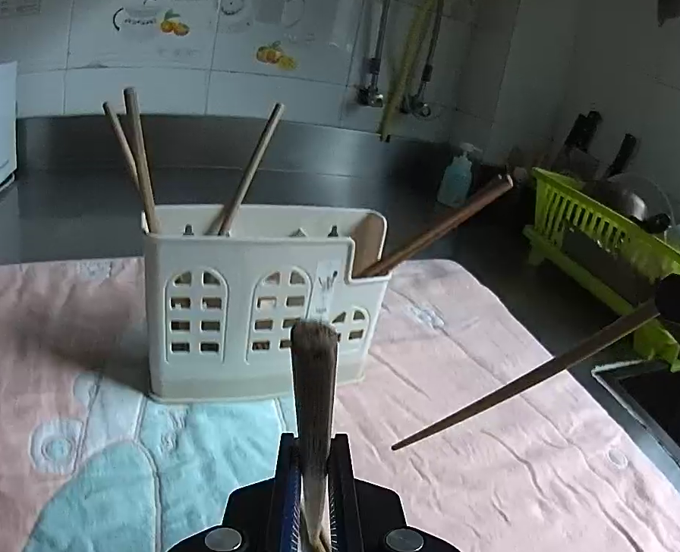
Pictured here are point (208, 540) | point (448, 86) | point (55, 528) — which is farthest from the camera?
point (448, 86)

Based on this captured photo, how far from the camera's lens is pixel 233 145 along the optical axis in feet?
3.44

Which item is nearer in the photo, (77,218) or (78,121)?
(77,218)

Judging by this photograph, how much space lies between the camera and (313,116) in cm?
110.2

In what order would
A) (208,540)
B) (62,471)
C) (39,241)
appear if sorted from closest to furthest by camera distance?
(208,540) < (62,471) < (39,241)

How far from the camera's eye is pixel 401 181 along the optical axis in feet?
4.08

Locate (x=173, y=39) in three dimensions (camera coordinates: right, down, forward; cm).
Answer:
(-35.6, -53.4, 89.5)

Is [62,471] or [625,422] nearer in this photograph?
[62,471]

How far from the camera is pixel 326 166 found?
1155mm

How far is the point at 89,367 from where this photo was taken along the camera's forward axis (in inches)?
14.16

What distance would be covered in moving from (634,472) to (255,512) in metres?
0.43

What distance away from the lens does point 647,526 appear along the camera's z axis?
0.30 m

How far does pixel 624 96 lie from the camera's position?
0.94 m

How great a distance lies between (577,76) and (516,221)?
1.538ft

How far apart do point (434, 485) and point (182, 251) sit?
0.25m

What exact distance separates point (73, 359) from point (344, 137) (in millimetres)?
915

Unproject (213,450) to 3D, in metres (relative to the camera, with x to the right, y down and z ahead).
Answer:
(-0.091, 0.125, 0.312)

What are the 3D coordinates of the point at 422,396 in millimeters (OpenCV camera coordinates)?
(77, 110, 417)

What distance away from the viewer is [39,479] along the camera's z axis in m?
0.25

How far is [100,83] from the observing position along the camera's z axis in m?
0.88

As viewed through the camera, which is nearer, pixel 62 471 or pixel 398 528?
pixel 398 528

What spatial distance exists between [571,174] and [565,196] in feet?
1.31

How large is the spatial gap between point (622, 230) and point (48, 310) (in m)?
0.81
